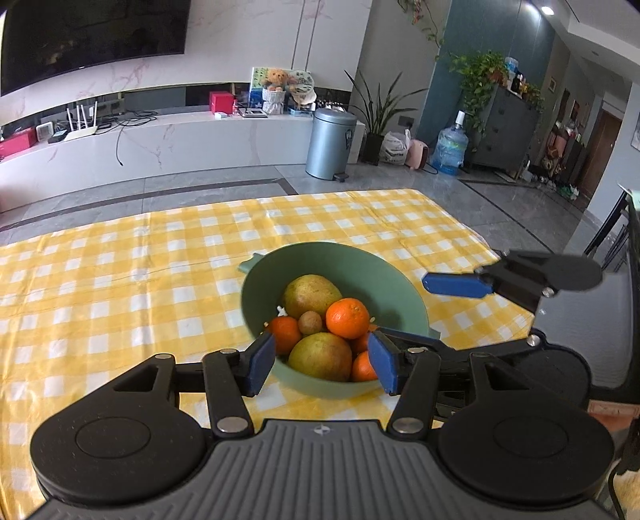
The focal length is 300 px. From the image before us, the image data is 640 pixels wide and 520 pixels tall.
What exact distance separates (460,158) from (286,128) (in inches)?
61.59

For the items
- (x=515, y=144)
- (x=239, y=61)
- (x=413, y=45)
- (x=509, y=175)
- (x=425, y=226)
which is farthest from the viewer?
(x=509, y=175)

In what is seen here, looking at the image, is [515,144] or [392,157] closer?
[392,157]

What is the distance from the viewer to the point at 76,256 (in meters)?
0.370

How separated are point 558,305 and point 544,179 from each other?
494.7cm

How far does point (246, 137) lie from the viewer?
5.155 ft

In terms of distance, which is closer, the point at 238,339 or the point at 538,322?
the point at 538,322

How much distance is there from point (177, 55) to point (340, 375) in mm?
1850

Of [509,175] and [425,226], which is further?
[509,175]

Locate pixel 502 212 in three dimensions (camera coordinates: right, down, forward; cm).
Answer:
(145.7, -44.5, 204.7)

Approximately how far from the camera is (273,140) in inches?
65.33

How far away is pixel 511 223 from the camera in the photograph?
1.895m

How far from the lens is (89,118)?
1.158 metres

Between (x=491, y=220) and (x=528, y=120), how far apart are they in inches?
75.61

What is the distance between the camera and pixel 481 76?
6.574 ft

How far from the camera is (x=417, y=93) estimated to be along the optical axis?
6.939 feet

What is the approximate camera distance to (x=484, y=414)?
0.191 ft

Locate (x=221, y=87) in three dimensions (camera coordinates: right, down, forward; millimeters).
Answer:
(-626, -1131, 1547)

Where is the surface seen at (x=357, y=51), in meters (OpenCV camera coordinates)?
(0.256, -1.534, 1.692)

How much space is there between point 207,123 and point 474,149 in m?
2.339

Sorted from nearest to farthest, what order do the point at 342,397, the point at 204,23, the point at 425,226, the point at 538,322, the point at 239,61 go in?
the point at 538,322 → the point at 342,397 → the point at 425,226 → the point at 204,23 → the point at 239,61

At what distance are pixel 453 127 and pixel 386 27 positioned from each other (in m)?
1.035

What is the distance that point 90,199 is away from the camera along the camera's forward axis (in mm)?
1197
